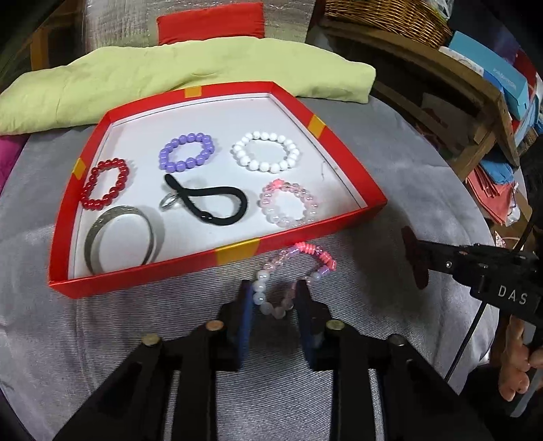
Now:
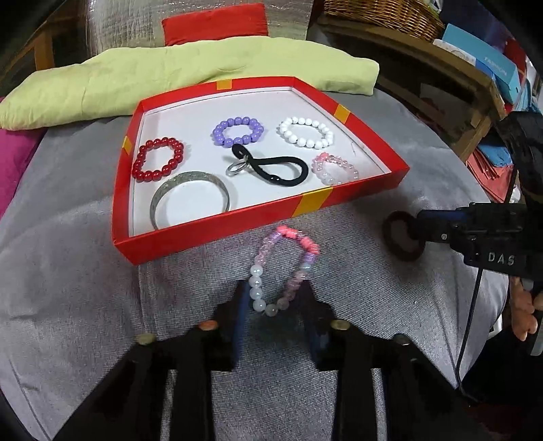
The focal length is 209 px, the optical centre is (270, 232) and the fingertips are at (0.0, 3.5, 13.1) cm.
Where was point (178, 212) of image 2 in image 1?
[109, 251]
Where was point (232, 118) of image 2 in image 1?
[185, 135]
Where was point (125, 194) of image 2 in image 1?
[68, 225]
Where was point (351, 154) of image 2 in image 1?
[317, 178]
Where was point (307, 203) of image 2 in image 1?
[228, 255]
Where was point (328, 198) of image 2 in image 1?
[260, 246]
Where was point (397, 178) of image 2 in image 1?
[367, 215]
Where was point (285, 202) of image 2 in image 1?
[198, 255]
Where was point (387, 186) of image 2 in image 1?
[351, 225]
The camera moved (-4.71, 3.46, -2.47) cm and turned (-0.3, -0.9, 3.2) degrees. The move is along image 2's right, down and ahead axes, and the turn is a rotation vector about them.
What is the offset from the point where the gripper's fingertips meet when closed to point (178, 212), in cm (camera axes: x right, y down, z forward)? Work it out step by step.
In image 1: (109, 251)
Lens distortion: too large to triangulate
Estimated depth ≈ 14.7 cm
Right of the camera ≈ -7.0 cm
Down from the camera ≈ -1.5 cm
Offset = (right, down, depth) - fingertips = (-7.0, -1.5, 14.7) - (0.0, 3.5, 13.1) = (-7.0, -5.0, 1.6) cm
Would closing now pinch that exact spot? no
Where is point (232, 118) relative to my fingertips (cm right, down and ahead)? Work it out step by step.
In image 1: (185, 135)
Lens distortion: too large to triangulate
Estimated depth ≈ 21.3 cm
Right of the camera ≈ -4.4 cm
Down from the camera ≈ -13.2 cm
Offset = (right, down, depth) - fingertips = (-4.4, -13.2, 21.3) - (0.0, 3.5, 13.1) = (-4.4, -16.7, 8.2) cm
Would closing now pinch that exact spot? no
